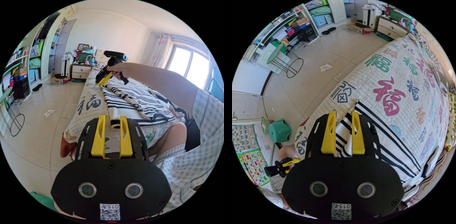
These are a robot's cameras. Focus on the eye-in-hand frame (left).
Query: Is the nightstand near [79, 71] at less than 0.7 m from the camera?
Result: No
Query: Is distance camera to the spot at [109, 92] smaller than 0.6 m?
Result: Yes
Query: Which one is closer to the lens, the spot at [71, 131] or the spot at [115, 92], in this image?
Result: The spot at [71, 131]
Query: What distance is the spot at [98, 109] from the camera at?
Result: 0.197 m
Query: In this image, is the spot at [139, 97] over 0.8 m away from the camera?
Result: No
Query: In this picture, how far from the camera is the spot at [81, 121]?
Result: 0.183 m
